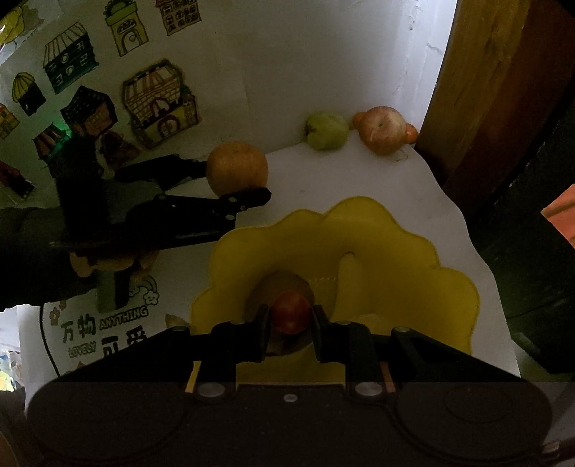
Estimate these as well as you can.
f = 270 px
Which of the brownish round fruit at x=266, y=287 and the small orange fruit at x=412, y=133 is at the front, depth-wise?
brownish round fruit

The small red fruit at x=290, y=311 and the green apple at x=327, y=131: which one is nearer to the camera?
small red fruit

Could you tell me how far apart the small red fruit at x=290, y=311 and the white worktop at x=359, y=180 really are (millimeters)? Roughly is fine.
250

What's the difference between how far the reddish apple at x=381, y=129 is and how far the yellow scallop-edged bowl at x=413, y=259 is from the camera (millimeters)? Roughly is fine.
114

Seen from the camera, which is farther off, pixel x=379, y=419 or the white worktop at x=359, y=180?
white worktop at x=359, y=180

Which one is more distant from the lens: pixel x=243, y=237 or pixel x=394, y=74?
pixel x=394, y=74

